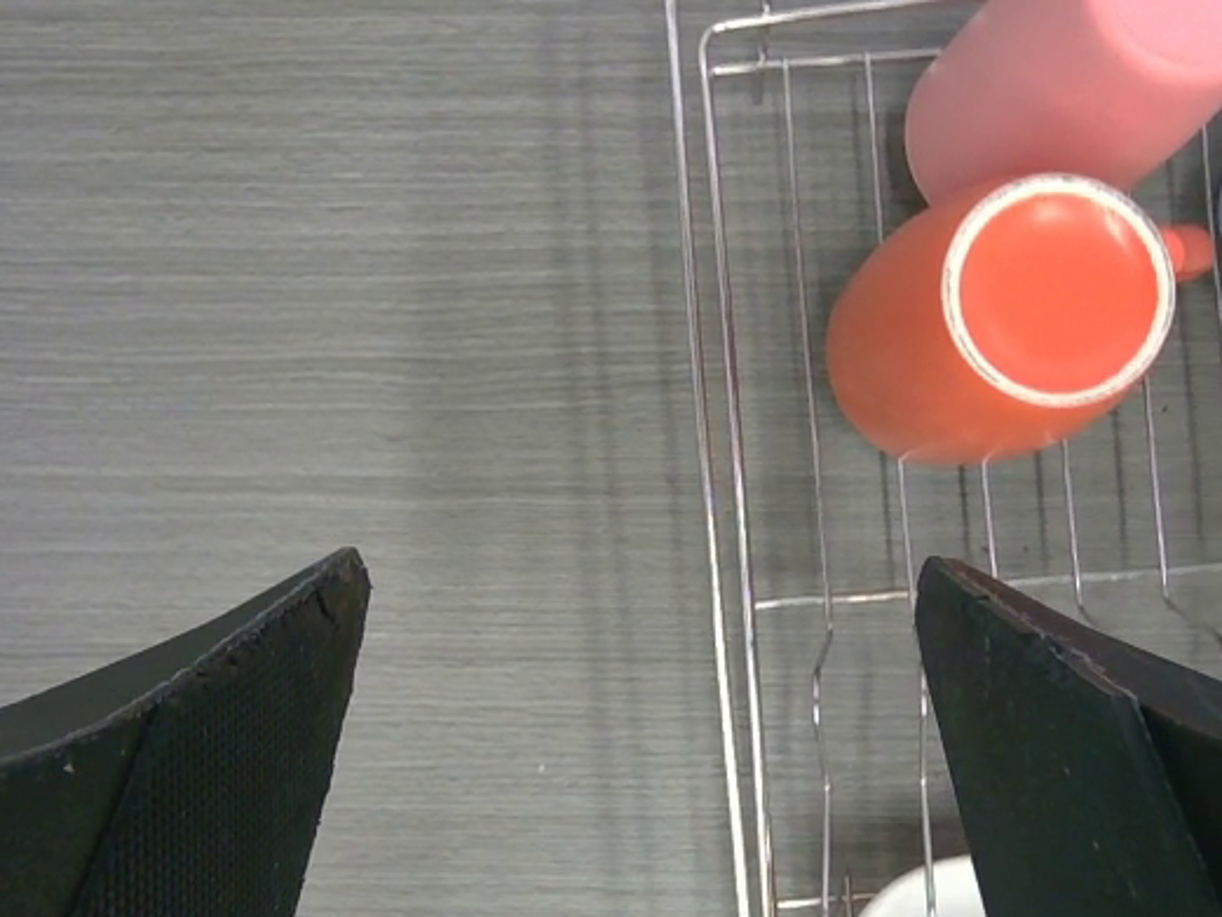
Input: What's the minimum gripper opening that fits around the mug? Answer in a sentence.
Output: The physical width of the mug comes out to 2.6 in.
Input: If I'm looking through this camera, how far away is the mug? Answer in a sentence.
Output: The mug has a depth from the camera of 8.7 in.
